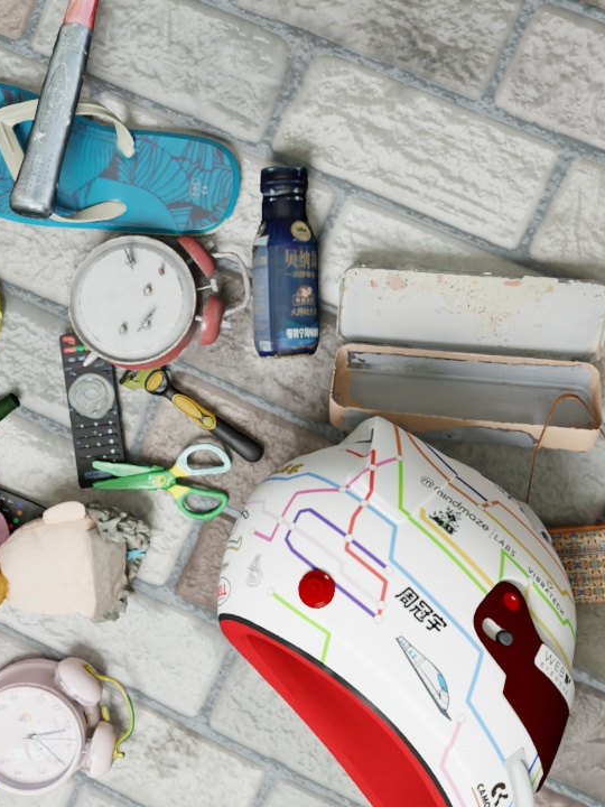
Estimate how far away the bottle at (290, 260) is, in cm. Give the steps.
Opposite edges: (282, 165), (286, 355)
Physical size parallel to the image plane ≈ 16.0 cm
Apparent size = sqrt((286 - 282)^2 + (355 - 165)^2) = 190 px
Focal length ≈ 1030 px
Depth = focal length * physical size / apparent size = 1030 * 16.0 / 190 = 86.7 cm
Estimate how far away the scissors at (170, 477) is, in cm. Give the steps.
Opposite edges: (92, 466), (231, 466)
Physical size parallel to the image plane ≈ 12.4 cm
Apparent size = 231 - 92 = 139 px
Depth = focal length * physical size / apparent size = 1030 * 12.4 / 139 = 91.9 cm
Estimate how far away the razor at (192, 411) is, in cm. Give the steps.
Opposite edges: (125, 371), (263, 454)
Physical size parallel to the image plane ≈ 14.3 cm
Apparent size = sqrt((263 - 125)^2 + (454 - 371)^2) = 161 px
Depth = focal length * physical size / apparent size = 1030 * 14.3 / 161 = 91.5 cm
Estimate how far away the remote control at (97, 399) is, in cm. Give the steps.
Opposite edges: (70, 330), (91, 487)
Physical size parallel to the image plane ≈ 14.3 cm
Apparent size = sqrt((91 - 70)^2 + (487 - 330)^2) = 158 px
Depth = focal length * physical size / apparent size = 1030 * 14.3 / 158 = 93.2 cm
